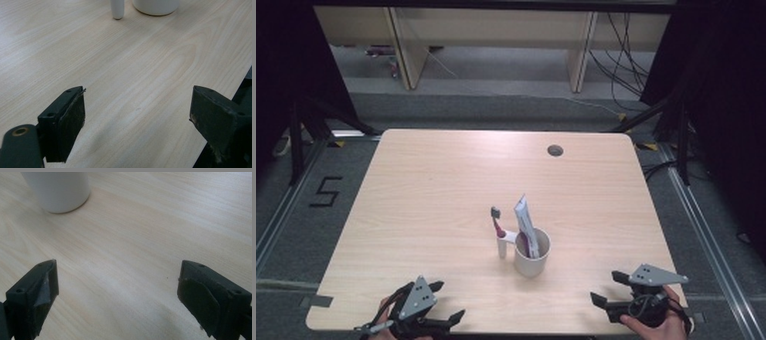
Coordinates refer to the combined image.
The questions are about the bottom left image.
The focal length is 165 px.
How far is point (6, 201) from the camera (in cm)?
25.0
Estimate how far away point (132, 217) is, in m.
0.186
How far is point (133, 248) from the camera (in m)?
0.163
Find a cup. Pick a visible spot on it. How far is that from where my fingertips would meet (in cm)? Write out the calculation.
Where the fingertips would meet: pixel (115, 267), depth ≈ 11.2 cm
Cup: pixel (58, 187), depth ≈ 18.0 cm
Ahead = object depth - fingertip depth = 18.0 - 11.2 = 6.8 cm
Right of the fingertips ≈ -5.7 cm
Down from the fingertips ≈ -8.4 cm
Total distance = sqrt(ahead^2 + right^2 + down^2) = sqrt(6.8^2 + (-5.7)^2 + (-8.4)^2) = 12.2 cm
